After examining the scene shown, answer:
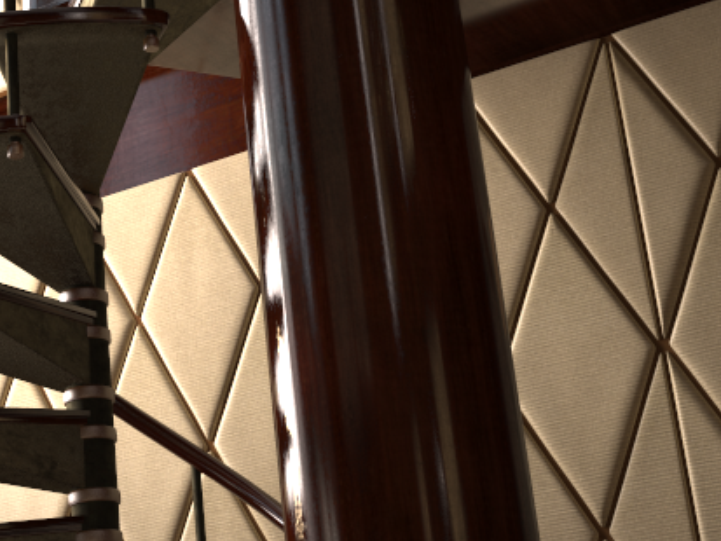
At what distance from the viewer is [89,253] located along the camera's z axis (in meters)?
2.52

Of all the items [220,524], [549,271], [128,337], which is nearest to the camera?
[549,271]

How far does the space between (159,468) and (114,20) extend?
3.67ft

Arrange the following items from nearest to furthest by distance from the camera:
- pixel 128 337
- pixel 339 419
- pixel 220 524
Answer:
pixel 339 419 → pixel 220 524 → pixel 128 337

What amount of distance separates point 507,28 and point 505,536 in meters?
1.35

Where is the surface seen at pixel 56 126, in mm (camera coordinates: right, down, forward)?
(-484, -230, 2436)

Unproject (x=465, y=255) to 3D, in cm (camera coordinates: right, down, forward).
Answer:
(13, -2, 191)

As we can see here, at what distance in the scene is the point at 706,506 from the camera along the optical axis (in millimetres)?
2561

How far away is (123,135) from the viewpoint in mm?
3440

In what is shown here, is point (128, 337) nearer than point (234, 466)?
No

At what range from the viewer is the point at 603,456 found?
2.66 meters

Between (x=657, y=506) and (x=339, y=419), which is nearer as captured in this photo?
(x=339, y=419)

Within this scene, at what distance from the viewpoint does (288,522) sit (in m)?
1.87

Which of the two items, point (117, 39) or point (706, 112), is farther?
point (706, 112)

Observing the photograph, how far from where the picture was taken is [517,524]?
1.83 m

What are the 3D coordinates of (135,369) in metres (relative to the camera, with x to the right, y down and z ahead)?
(-0.46, 0.20, 3.15)

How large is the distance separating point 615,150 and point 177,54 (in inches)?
32.0

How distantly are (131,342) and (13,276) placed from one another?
0.37m

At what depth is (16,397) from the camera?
327cm

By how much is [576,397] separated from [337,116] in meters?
0.96

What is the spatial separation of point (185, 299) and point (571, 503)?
2.99 feet

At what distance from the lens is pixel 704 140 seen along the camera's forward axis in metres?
2.72

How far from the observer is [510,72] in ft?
9.58
